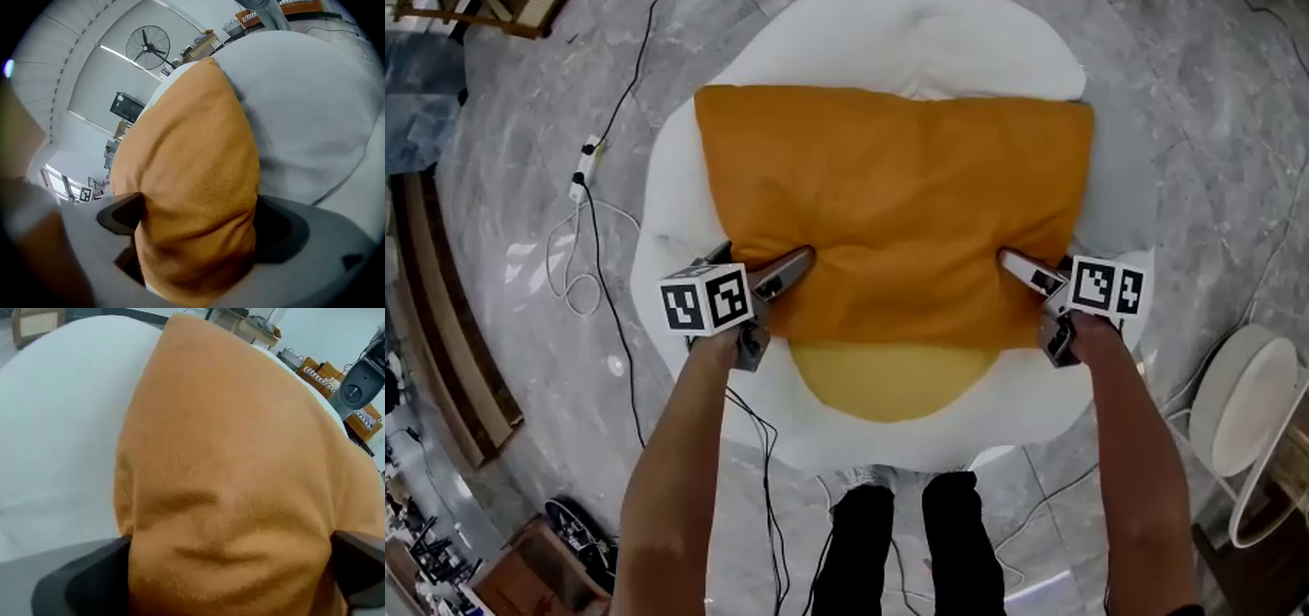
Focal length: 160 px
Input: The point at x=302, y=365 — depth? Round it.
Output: 2.1 m
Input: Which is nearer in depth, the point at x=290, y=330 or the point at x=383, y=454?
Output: The point at x=383, y=454
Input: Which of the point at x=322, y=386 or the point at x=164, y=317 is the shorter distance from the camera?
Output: The point at x=164, y=317
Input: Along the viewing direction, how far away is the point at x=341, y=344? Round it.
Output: 1.8 m
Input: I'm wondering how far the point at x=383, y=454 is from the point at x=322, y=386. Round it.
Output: 1.6 m
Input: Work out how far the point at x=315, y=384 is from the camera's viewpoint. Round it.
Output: 2.1 m
